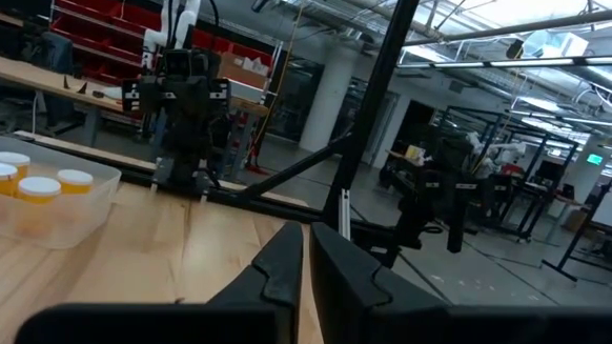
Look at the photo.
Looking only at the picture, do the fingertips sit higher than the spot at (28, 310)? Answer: Yes.
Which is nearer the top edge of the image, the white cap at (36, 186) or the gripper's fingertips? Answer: The white cap at (36, 186).
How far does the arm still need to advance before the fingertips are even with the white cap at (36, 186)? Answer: Approx. 11.8 inches.
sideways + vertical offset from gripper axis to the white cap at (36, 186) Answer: Left 12.4 inches / down 3.8 inches.
